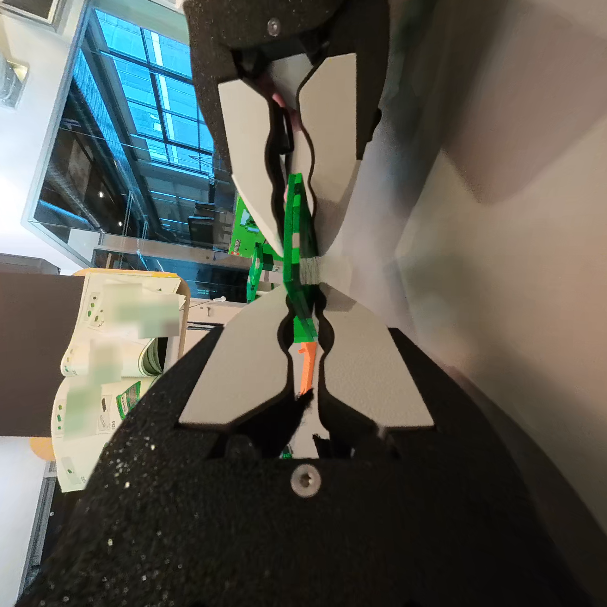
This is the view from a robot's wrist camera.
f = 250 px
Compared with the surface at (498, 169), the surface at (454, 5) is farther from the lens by 3.0 centimetres.
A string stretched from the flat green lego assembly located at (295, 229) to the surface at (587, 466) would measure 11.6 centimetres.
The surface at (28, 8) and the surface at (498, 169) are 454.6 centimetres apart.
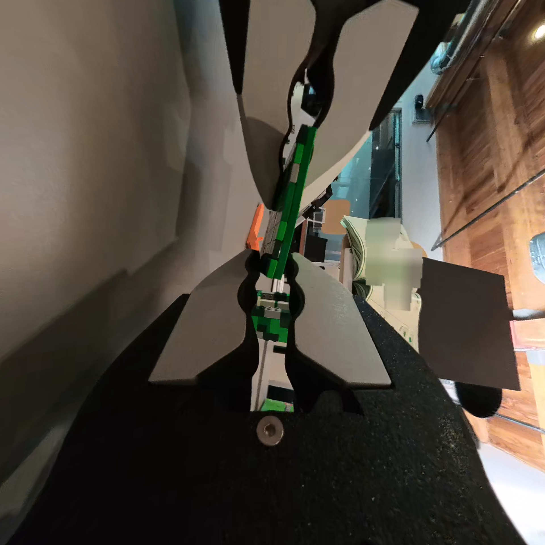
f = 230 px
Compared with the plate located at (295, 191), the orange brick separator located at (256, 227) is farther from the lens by 17.0 centimetres.
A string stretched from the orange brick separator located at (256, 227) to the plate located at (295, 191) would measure 17.4 centimetres.
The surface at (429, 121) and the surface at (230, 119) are 628.3 centimetres apart.
